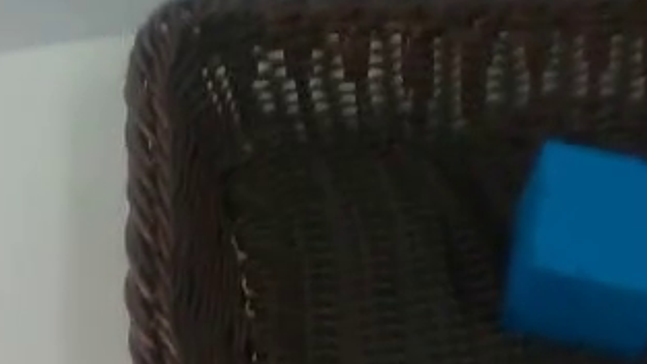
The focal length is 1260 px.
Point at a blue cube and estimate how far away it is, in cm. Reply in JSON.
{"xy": [596, 247], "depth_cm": 41.1}
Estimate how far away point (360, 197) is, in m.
0.485
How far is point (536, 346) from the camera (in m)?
0.451
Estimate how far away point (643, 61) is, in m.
0.496
